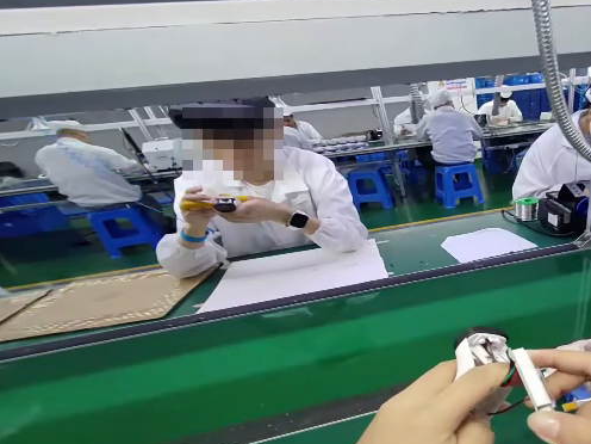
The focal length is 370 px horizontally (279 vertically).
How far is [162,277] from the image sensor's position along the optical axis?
1.156 m

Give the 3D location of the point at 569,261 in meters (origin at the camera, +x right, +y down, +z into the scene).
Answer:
(0.712, 0.121, 0.830)

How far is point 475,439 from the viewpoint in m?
0.142

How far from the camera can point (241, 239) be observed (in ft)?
3.800

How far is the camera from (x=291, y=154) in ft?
3.486

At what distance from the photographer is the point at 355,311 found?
0.792 m

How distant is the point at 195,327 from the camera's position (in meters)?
0.793

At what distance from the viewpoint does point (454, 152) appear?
344.4cm

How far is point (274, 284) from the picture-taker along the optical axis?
88.2 centimetres

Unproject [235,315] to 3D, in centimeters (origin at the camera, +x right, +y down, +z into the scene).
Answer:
(-11.3, 24.1, 79.8)

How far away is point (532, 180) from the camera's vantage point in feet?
3.735

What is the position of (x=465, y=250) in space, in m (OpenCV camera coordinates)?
(0.377, 0.078, 0.816)

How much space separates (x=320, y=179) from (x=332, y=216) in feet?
0.417
